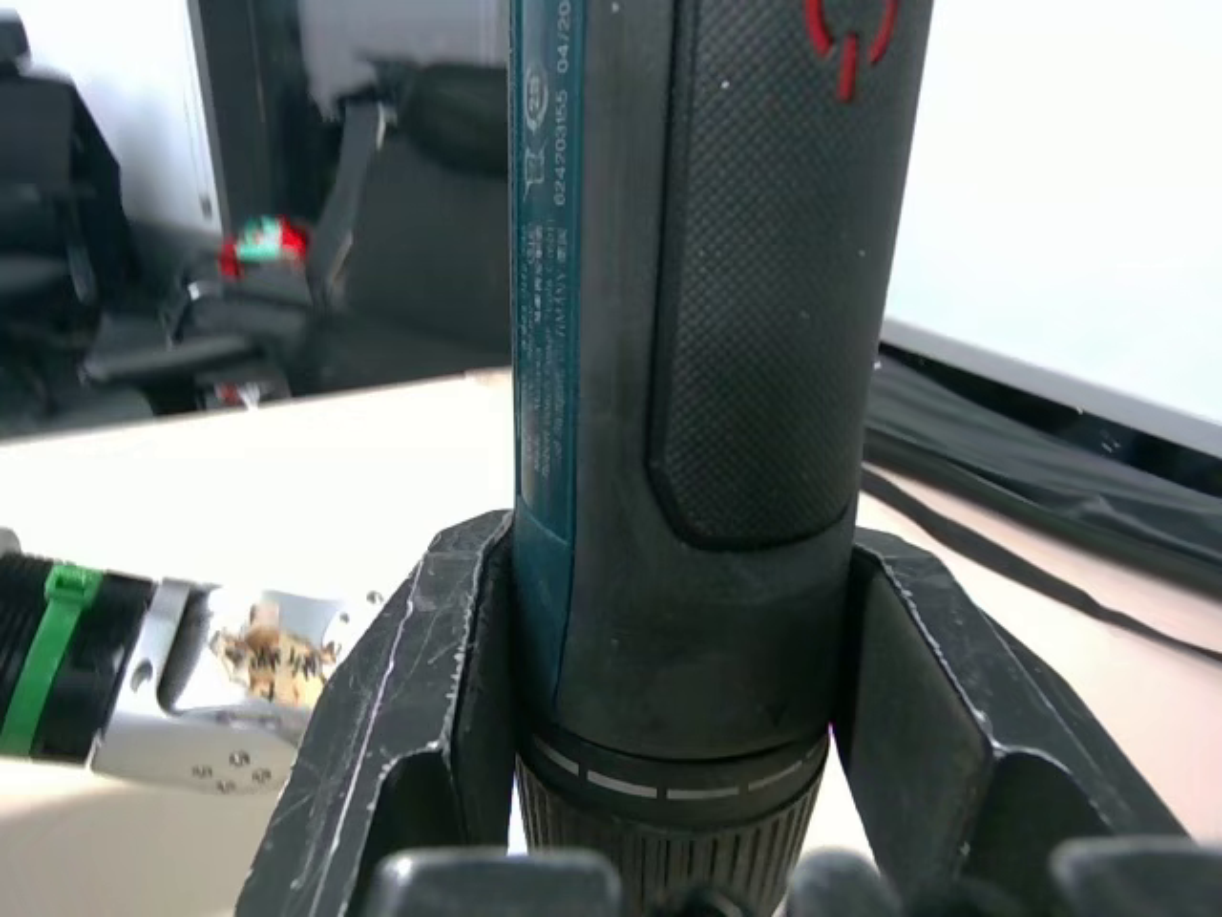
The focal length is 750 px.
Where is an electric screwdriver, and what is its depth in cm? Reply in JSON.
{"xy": [711, 148], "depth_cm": 5.7}
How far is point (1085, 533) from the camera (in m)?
0.529
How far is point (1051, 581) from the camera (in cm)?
49.0
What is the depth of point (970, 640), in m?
0.065
